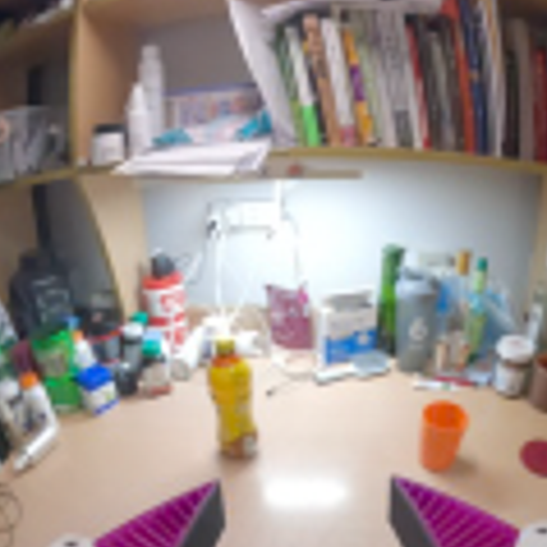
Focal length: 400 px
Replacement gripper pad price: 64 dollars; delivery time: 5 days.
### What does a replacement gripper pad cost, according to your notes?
64 dollars.

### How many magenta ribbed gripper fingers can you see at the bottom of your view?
Two fingers.

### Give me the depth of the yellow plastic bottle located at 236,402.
56.2 cm

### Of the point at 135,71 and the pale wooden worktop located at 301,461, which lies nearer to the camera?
the pale wooden worktop located at 301,461

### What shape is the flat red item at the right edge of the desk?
It looks round, like a disc.

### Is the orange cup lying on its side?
No, the orange cup is standing upright.

